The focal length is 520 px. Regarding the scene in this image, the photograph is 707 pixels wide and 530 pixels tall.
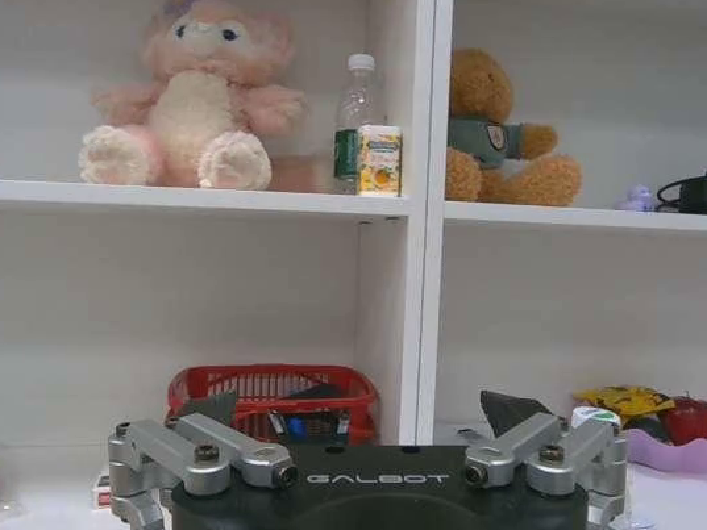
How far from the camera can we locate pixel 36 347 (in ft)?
2.260

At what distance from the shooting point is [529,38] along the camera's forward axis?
81.5 cm

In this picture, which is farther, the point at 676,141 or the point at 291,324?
the point at 676,141

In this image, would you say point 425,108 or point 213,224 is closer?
point 425,108

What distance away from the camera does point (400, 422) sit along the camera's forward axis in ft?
1.808

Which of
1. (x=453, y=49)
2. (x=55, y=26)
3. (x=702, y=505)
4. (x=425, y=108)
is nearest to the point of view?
(x=425, y=108)

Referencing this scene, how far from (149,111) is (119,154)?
0.414 ft

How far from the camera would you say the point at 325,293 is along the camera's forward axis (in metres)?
0.767

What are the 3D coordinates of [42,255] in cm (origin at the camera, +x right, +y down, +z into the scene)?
(-42.3, -1.3, 68.5)

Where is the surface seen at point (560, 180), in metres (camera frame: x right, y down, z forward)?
(0.240, -0.098, 0.610)

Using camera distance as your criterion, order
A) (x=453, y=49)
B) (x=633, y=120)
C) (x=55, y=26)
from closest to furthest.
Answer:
(x=55, y=26) < (x=453, y=49) < (x=633, y=120)

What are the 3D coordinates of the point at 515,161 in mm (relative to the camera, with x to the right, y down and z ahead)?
(235, -151, 764)

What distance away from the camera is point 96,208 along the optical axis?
54.4 cm

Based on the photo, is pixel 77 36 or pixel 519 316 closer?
pixel 77 36

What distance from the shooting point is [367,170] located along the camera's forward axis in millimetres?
565

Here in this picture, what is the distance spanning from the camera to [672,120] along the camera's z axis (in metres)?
0.874

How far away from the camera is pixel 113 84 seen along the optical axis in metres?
0.693

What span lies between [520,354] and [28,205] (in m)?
0.715

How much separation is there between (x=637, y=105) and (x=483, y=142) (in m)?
0.340

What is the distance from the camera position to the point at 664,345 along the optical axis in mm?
890

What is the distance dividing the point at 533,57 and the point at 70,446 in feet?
2.952

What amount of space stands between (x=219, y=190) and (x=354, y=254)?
29.3 centimetres

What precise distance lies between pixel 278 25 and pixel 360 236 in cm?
30.4
